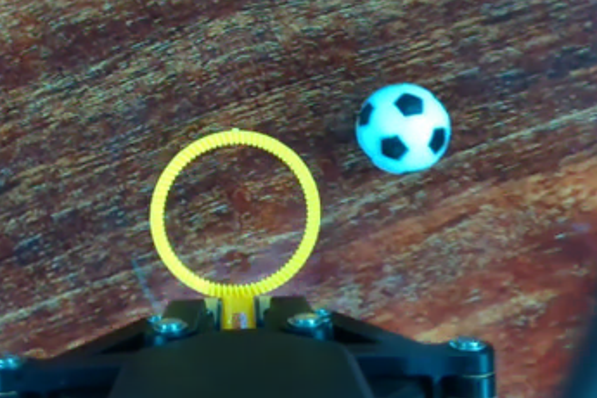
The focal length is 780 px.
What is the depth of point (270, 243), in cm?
32.4
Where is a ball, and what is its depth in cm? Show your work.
Pixel: (404, 125)
Endpoints: (356, 136), (448, 120)
Size in pixels = sqrt((448 - 356)**2 + (136 - 120)**2) = 93 px
Actual size ~ 3.6 cm
Distance from the camera = focal length * actual size / size in pixels = 780 * 3.6 / 93 = 30.2 cm
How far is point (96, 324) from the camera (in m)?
0.319
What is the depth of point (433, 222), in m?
0.330
